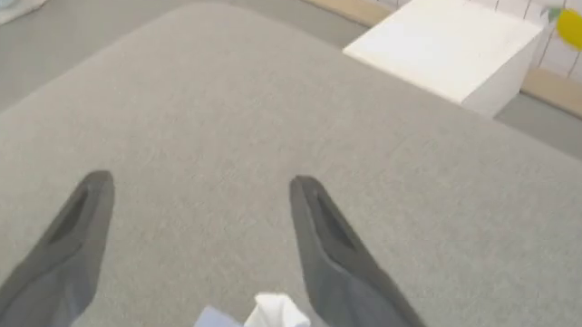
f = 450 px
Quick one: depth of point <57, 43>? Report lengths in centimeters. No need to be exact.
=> Its depth is about 128 cm.
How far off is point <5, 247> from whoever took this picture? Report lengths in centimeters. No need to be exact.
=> Roughly 35 cm from the viewpoint.
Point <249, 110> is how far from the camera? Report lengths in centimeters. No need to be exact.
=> Roughly 44 cm.
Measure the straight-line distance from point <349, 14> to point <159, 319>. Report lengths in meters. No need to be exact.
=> Looks like 1.00 m.
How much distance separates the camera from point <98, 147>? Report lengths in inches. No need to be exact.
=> 16 in.
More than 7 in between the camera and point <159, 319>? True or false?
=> True.
